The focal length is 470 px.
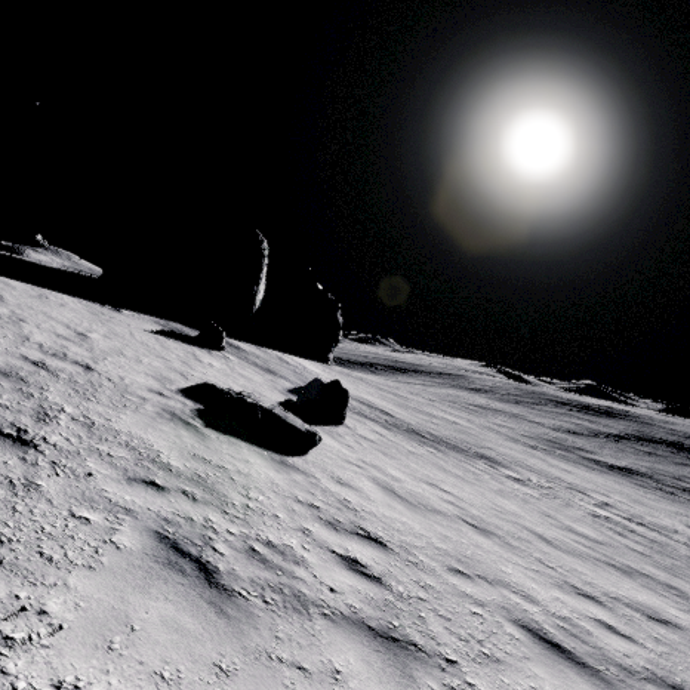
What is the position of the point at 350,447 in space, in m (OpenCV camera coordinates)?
(0.14, 2.58, 11.92)

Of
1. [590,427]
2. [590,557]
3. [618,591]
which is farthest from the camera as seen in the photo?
[590,427]

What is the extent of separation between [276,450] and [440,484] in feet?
17.3

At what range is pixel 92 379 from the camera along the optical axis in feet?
26.1

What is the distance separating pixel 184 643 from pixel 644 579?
11.4 m

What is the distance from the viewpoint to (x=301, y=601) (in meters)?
4.05

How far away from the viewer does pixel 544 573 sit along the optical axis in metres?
8.00

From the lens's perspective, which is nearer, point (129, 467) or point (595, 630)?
point (129, 467)

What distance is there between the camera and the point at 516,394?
67.4 m

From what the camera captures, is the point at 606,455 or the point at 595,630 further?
the point at 606,455

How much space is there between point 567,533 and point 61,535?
1255cm

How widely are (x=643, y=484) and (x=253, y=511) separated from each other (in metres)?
29.8

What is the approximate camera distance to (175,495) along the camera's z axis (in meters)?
5.00

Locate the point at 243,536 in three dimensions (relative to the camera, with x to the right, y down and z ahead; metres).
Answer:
(-0.99, 1.89, 4.74)

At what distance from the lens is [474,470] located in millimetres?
17635

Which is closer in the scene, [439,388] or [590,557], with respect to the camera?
[590,557]

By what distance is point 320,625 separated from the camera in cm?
383

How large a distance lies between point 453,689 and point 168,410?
231 inches

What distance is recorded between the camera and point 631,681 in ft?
17.3

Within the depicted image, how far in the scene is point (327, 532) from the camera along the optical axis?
5799mm

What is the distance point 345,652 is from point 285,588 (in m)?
0.76

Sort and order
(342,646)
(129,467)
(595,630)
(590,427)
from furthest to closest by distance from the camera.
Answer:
(590,427) > (595,630) > (129,467) > (342,646)

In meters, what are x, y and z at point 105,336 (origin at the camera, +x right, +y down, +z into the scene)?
(-6.14, -0.20, 12.32)
